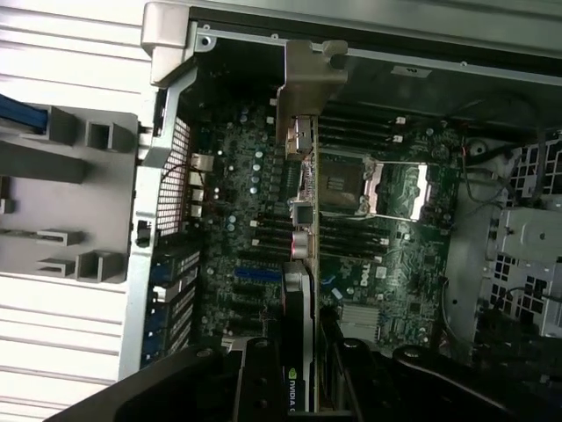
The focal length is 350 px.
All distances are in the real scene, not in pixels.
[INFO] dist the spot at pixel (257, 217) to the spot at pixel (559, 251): 11.7 inches.
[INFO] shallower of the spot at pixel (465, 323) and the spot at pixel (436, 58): The spot at pixel (436, 58).
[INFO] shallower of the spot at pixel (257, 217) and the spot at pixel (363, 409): The spot at pixel (363, 409).
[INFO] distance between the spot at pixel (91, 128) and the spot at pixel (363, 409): 15.7 inches.
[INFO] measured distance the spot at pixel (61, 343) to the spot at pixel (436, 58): 20.0 inches.
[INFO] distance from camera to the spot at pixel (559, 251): 12.7 inches.
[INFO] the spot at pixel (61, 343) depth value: 16.9 inches.
